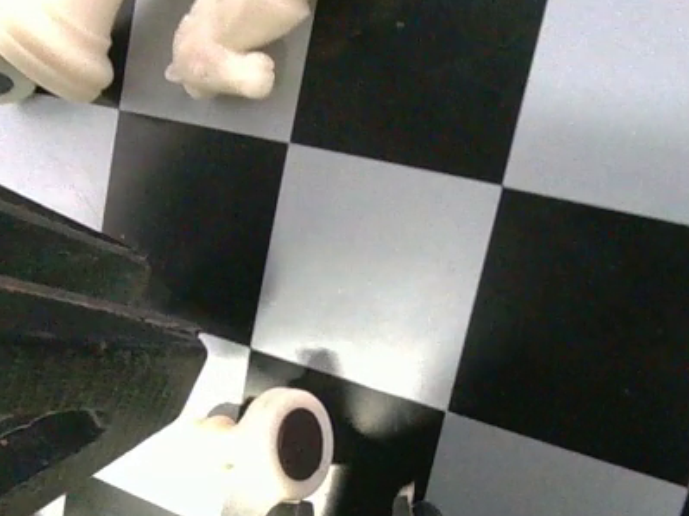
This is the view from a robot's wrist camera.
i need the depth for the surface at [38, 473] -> The depth is 7.7 cm.
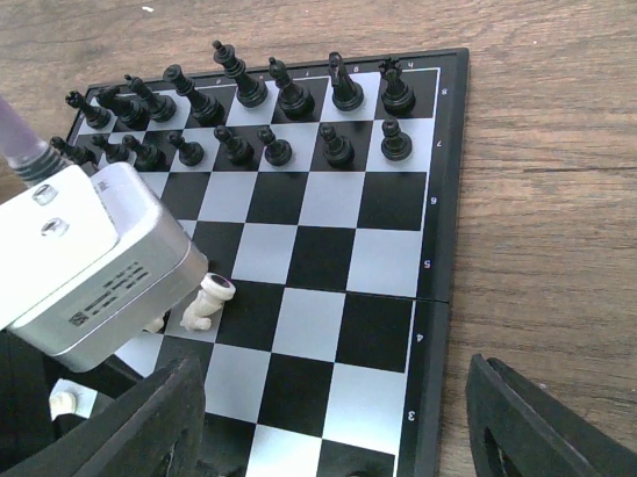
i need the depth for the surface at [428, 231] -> The depth is 21.1 cm.
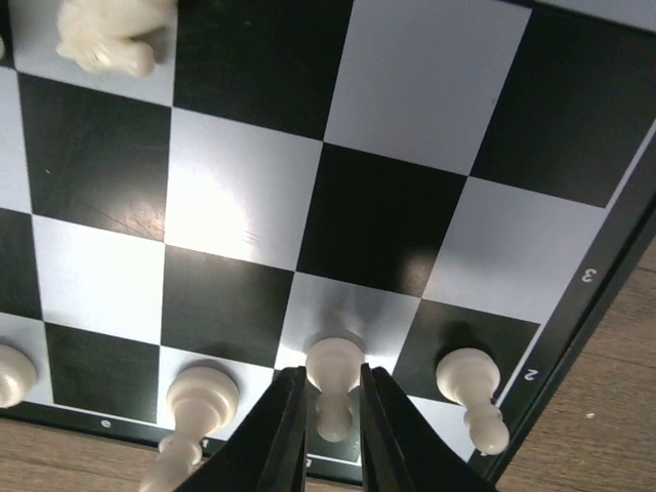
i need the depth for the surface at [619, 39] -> The depth is 7.3 cm.
